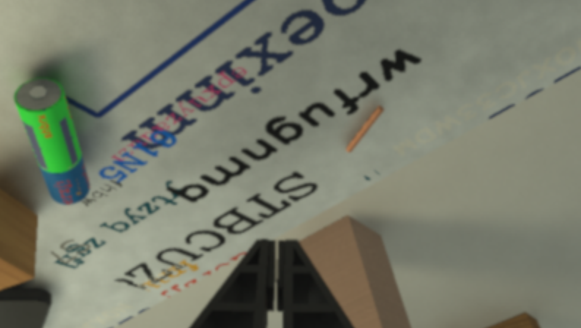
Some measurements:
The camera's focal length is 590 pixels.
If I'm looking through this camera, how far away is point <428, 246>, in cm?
228.0cm
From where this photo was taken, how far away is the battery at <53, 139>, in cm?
24.0cm
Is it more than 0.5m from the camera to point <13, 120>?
no
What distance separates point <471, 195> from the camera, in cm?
202.2cm
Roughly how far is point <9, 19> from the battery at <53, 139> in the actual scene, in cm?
5.0cm
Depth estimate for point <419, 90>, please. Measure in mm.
289mm
